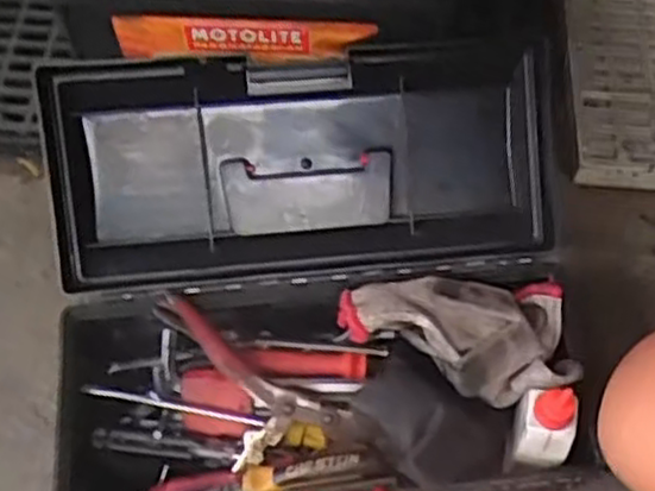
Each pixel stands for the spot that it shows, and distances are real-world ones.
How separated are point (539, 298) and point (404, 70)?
20.6 cm

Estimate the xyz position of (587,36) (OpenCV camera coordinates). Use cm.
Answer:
(25.5, -20.5, 82.6)

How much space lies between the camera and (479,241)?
0.686 meters

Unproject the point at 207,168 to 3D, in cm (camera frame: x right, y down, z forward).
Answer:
(-9.4, -6.1, 68.9)

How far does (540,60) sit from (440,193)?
5.45 inches

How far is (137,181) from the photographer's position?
0.682 metres

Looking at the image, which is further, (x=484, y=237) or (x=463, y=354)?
(x=484, y=237)

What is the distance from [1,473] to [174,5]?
15.06 inches

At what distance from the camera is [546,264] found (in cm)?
65.5

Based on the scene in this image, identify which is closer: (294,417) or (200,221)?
(294,417)

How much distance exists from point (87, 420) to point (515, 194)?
1.234 feet

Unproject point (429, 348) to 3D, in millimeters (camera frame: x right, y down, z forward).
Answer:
(74, 74, 608)

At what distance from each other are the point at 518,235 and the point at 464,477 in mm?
211

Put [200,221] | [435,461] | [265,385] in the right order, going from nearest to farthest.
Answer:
[435,461]
[265,385]
[200,221]

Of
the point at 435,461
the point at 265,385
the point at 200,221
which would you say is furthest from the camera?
the point at 200,221

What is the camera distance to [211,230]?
68.6cm

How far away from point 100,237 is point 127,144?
75mm

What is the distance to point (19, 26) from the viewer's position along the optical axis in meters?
0.892

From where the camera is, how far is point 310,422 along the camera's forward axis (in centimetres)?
62.1

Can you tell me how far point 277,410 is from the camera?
62.5 cm

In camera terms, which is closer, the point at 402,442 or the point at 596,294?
the point at 402,442

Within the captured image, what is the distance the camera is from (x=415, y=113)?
2.241 feet

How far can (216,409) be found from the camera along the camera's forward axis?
0.644m
